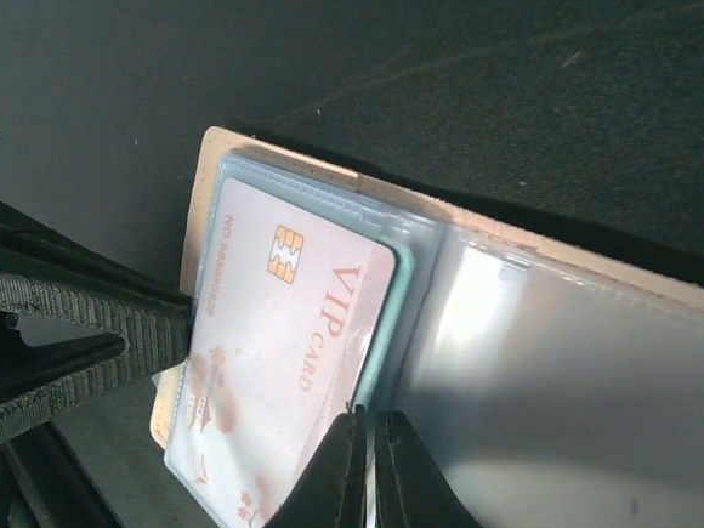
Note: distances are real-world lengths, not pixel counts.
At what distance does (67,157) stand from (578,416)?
8.69 inches

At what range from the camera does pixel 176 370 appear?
5.51 inches

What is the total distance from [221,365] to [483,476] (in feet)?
0.23

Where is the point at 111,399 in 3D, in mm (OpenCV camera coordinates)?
(-94, 53, 183)

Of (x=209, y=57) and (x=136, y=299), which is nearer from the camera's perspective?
(x=136, y=299)

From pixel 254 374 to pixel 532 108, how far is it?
84 mm

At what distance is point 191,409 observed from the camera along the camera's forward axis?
0.13 m

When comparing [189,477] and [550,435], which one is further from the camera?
[189,477]

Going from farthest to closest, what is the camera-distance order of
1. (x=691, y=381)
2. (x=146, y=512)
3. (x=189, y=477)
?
(x=146, y=512)
(x=189, y=477)
(x=691, y=381)

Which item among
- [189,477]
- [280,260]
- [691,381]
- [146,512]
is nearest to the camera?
[691,381]

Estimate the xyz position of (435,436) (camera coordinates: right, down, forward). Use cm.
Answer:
(1.6, 3.4, 9.2)

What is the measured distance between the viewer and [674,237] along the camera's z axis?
0.237ft

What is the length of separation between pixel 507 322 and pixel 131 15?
0.573 ft

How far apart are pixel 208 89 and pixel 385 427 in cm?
11.5

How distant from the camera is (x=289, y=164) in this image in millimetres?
118

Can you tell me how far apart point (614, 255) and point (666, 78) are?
0.03 m

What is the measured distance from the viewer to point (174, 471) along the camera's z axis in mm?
140

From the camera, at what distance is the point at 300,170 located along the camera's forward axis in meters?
0.12

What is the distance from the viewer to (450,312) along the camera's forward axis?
0.09 metres

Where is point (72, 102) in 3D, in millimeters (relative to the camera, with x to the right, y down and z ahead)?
(-121, -70, 206)

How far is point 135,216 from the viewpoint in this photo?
0.564ft

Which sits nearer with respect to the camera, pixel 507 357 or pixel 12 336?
pixel 507 357

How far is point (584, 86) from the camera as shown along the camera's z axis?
0.08m
